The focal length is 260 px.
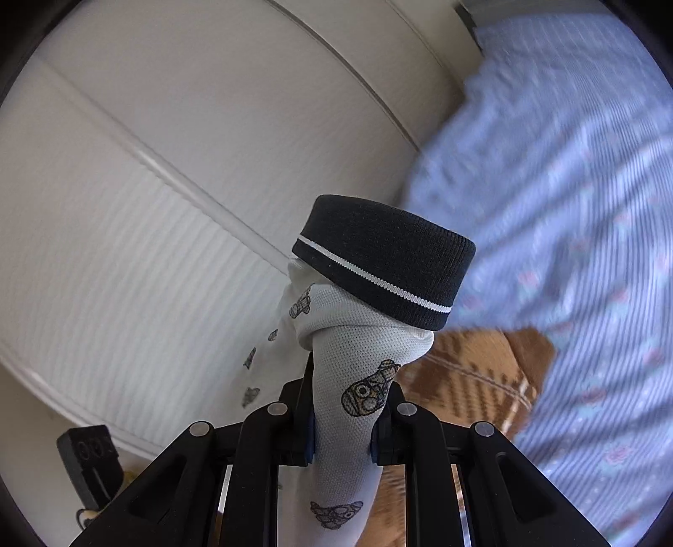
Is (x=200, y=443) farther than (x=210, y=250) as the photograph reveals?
No

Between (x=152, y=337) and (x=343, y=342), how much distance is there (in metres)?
0.827

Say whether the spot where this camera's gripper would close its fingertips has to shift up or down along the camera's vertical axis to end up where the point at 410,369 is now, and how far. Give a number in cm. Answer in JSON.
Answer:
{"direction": "down", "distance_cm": 2.3}

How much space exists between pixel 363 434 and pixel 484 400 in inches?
4.72

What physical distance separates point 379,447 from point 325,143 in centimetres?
103.2

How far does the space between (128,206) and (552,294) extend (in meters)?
0.926

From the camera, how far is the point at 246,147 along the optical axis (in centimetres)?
73.1

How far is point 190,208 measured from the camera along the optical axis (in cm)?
66.3

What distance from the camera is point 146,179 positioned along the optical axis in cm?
56.0

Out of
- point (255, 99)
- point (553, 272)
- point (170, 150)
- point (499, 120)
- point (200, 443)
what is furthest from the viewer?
point (255, 99)

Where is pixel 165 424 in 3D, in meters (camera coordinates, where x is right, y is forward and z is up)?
(-0.631, 0.683, -0.488)

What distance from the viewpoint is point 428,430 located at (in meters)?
0.064

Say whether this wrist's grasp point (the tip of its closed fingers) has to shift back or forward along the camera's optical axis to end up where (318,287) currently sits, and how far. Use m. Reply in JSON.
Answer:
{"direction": "back", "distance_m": 0.046}

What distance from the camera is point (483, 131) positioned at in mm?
364

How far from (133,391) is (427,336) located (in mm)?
954

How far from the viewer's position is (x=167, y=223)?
0.630m

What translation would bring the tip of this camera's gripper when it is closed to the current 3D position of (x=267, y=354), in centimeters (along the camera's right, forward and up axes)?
(-4.3, 1.4, -0.1)

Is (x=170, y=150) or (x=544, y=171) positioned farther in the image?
(x=170, y=150)

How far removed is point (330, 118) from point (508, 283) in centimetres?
97.4

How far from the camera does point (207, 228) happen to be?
0.706 meters

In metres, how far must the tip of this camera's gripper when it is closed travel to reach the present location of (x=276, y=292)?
0.777

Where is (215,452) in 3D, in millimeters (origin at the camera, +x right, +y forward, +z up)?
(-37, 60, -49)

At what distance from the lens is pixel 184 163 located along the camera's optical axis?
625 mm

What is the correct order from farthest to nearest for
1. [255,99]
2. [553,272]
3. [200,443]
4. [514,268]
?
[255,99]
[514,268]
[553,272]
[200,443]

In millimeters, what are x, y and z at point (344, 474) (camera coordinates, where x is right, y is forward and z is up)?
(1, 69, -60)

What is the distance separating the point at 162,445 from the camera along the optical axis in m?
0.678

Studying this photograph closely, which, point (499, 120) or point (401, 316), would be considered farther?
point (499, 120)
